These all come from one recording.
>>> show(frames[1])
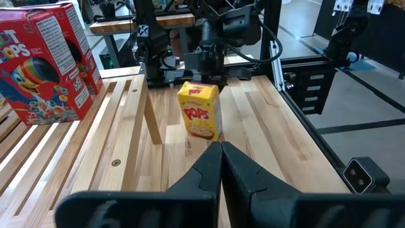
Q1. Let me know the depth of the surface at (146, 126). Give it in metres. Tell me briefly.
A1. Approximately 0.513m.

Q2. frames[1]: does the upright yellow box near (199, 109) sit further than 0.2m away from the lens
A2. Yes

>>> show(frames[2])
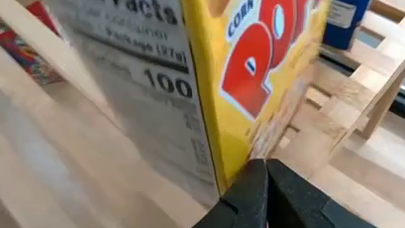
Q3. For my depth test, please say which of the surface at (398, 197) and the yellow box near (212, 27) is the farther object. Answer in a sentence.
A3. The surface at (398, 197), it's more distant.

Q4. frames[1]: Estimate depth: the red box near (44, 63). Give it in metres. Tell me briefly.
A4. 0.211m.

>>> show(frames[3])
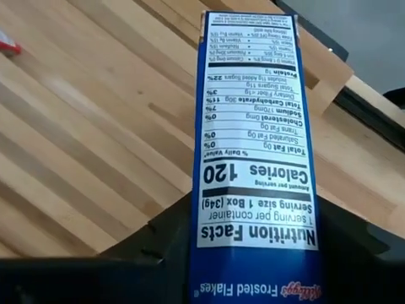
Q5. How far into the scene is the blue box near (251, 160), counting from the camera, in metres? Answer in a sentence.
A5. Its depth is about 0.080m.

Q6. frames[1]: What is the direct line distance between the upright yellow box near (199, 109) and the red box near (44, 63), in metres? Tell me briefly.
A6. 0.258m

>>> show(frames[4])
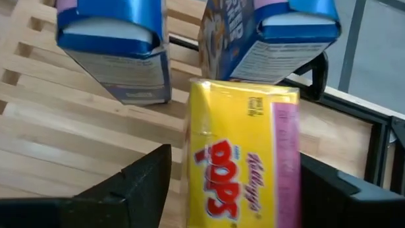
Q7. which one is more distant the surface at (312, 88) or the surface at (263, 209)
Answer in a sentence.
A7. The surface at (312, 88) is farther.

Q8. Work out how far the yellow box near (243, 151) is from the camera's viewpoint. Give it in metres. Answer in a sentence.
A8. That's 0.077m.

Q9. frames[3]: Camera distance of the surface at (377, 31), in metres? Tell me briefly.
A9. Roughly 1.083m from the viewpoint.

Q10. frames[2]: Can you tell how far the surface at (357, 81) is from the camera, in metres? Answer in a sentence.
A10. That's 0.155m.

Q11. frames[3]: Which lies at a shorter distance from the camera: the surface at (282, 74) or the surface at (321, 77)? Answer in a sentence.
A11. The surface at (282, 74) is the nearer one.

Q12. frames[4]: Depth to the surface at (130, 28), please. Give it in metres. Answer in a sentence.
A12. It's 0.074m away.

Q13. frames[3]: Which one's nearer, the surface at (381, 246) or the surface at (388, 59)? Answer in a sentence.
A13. Pretty sure it's the surface at (381, 246).

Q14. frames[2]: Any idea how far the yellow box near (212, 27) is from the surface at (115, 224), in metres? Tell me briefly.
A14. About 0.100m apart.

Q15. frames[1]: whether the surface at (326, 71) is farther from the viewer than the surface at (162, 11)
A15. No

